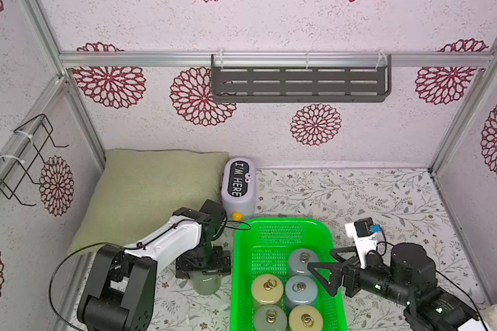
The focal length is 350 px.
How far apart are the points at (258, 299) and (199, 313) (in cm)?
17.5
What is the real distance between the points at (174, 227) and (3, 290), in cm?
45.9
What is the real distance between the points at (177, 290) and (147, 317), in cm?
42.9
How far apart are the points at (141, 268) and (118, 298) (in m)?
0.064
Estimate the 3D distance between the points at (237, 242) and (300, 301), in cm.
22.7
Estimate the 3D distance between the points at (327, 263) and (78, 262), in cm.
79.2
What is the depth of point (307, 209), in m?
1.134
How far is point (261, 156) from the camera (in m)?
1.254
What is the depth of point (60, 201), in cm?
99.4
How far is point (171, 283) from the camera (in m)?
0.964
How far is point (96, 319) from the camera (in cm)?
50.3
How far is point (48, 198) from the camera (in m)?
0.940
